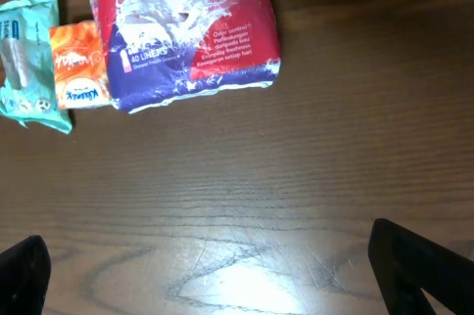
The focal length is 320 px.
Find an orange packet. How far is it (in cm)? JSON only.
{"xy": [81, 83], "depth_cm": 26.9}
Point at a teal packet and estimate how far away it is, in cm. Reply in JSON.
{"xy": [17, 24], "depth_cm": 27.6}
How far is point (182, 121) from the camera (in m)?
0.287
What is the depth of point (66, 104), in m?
0.275
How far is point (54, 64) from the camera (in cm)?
27.5
